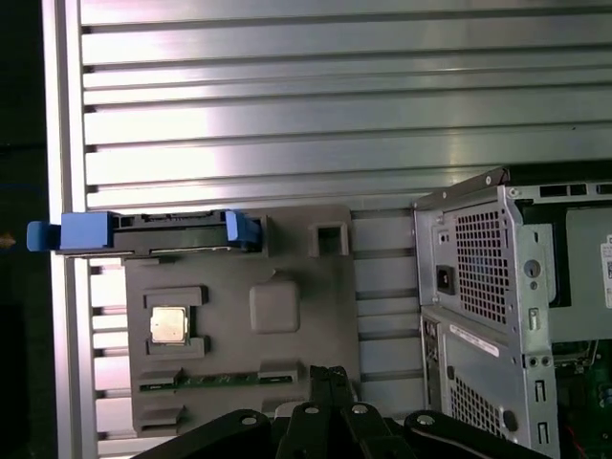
Give an estimate of the distance between the disk at x=144, y=233 and the small square chip at x=170, y=326.

15.8 centimeters

Tell me the distance between the camera and the disk at x=144, y=233.

21.3 centimeters

What is the depth value of the small square chip at x=170, y=326?

34.3 centimeters

Determine whether the surface at x=475, y=125 is located at a distance greater than 30 centimeters from the camera. Write 1 for yes and 0 for no.

1

Guess how far the surface at x=334, y=88 is from the lens.

37.4 centimeters

I'd like to know the distance between the surface at x=518, y=116 and the surface at x=332, y=329.

28.4 centimeters

